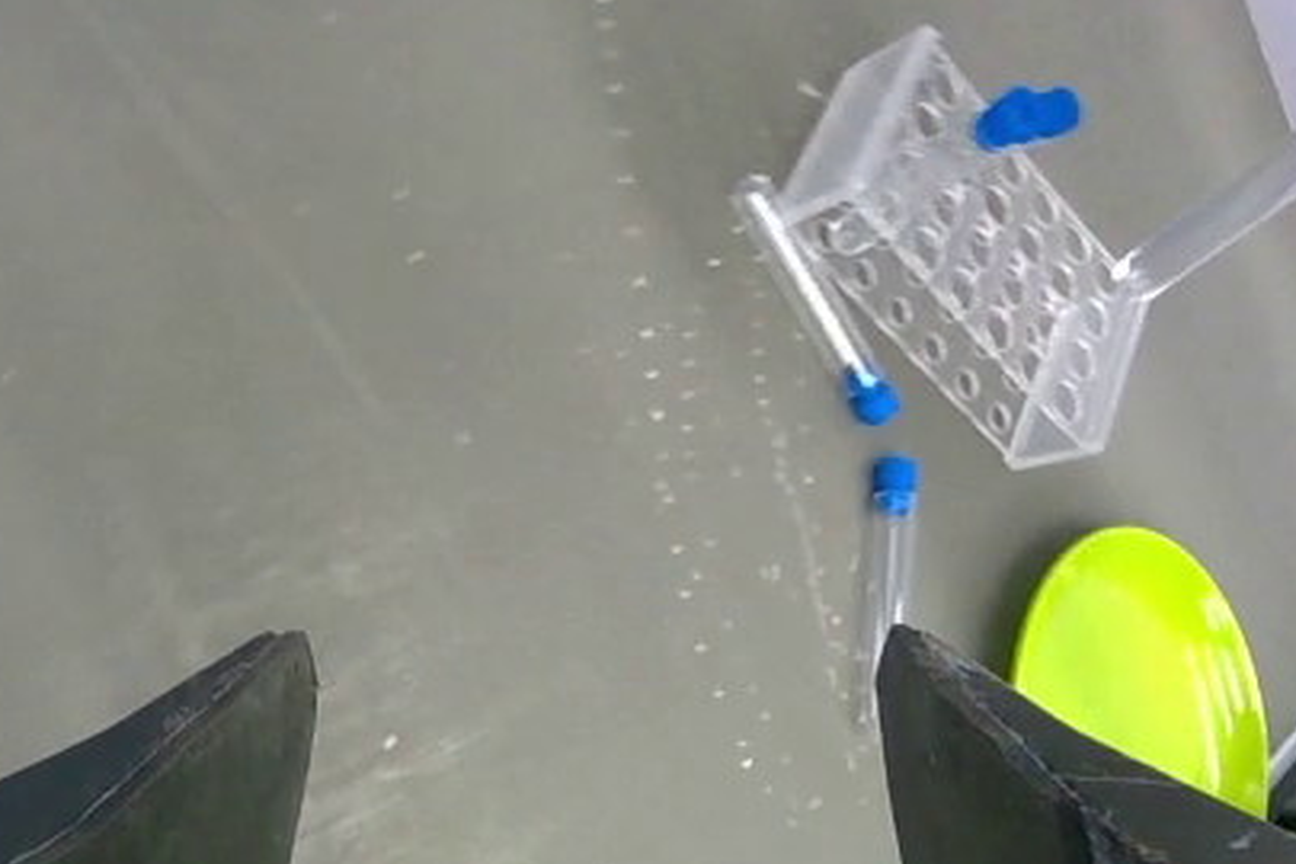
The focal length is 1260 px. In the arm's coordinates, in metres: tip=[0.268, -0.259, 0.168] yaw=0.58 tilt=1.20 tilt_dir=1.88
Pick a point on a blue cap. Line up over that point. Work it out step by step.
Blue cap: pixel (875, 404)
Where the gripper would land: (198, 732)
Offset right in the image ≈ 0.203 m
Offset up in the image ≈ 0.110 m
Image right, in the arm's axes = (cos(yaw), sin(yaw)) = (cos(0.58), sin(0.58)) = (0.836, 0.548)
Image up, in the arm's axes = (-sin(yaw), cos(yaw)) = (-0.548, 0.836)
Move = offset right · image right + offset up · image up = 0.203 · (0.836, 0.548) + 0.110 · (-0.548, 0.836) = (0.109, 0.203) m
Target = tip + move = (0.268, -0.259) + (0.109, 0.203) = (0.377, -0.056) m
Length of the move = √(0.109² + 0.203²) = 0.230 m
Lined up to begin with (within 0.02 m)? 0.230 ≥ 0.02, so no
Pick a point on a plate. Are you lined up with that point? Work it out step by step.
Plate: pixel (1131, 654)
Where the gripper would land: (198, 732)
Offset right in the image ≈ 0.339 m
Offset up in the image ≈ 0.041 m
Image right, in the arm's axes = (cos(yaw), sin(yaw)) = (cos(0.58), sin(0.58)) = (0.836, 0.548)
Image up, in the arm's axes = (-sin(yaw), cos(yaw)) = (-0.548, 0.836)
Move = offset right · image right + offset up · image up = 0.339 · (0.836, 0.548) + 0.041 · (-0.548, 0.836) = (0.261, 0.220) m
Target = tip + move = (0.268, -0.259) + (0.261, 0.220) = (0.529, -0.039) m
Length of the move = √(0.261² + 0.220²) = 0.341 m
Lined up (within 0.02 m)? 0.341 ≥ 0.02, so no
